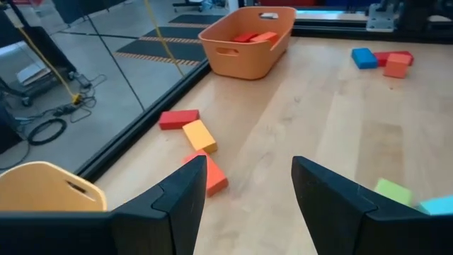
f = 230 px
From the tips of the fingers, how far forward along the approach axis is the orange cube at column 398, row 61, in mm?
294
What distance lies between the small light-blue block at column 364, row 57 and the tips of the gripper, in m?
0.425
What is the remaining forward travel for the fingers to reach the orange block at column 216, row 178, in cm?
13.3
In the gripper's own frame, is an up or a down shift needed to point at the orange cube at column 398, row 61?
up
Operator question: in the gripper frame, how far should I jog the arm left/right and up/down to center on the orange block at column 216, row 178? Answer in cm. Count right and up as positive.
(-2.4, -8.7)
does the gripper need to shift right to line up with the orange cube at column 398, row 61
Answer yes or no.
yes
